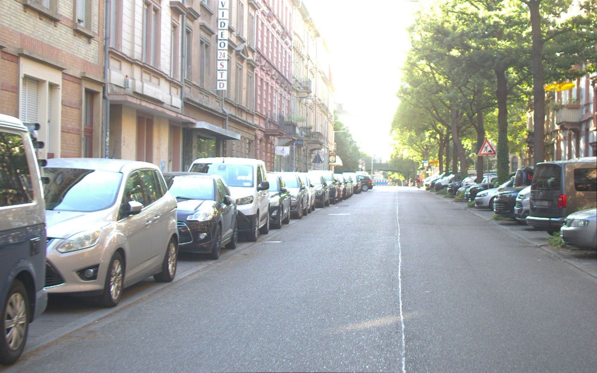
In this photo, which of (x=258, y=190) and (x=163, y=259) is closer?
(x=163, y=259)

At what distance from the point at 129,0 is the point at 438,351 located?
24.9 metres

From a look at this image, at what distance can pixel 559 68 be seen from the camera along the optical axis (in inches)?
1610

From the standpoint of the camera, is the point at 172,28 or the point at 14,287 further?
the point at 172,28

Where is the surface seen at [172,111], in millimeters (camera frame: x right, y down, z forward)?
(-4146, -2347, 35486)

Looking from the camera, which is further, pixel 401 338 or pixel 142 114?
pixel 142 114

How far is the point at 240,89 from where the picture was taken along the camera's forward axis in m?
53.9

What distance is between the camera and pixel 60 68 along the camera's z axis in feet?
84.5

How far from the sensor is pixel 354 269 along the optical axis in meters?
16.7

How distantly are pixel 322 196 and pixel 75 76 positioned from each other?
14449 mm

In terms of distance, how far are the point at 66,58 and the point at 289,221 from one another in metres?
7.07

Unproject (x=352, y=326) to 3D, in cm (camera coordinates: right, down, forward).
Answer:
(57, 145, 1081)

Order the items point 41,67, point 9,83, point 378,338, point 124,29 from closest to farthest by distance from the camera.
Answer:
point 378,338 < point 9,83 < point 41,67 < point 124,29

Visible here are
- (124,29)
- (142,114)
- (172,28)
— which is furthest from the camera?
(172,28)

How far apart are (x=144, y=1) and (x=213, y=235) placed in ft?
58.5

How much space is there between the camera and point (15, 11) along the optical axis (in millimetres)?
22955

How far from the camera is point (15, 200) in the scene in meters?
8.13

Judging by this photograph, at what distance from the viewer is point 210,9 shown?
149ft

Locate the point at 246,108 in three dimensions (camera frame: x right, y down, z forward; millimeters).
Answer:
(-2650, -3886, 56029)

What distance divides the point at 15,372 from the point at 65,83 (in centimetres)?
1876

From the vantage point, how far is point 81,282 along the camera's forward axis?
435 inches

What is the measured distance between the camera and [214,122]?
4158 cm

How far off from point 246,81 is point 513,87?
15.6 metres
